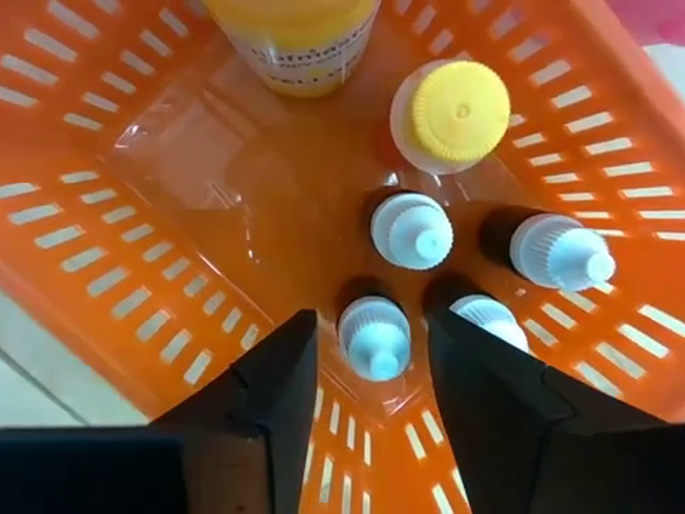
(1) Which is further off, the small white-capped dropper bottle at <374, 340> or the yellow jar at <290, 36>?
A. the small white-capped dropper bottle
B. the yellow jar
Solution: A
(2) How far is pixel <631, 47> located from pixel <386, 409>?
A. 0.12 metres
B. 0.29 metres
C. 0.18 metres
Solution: A
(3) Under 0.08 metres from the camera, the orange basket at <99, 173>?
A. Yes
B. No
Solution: B
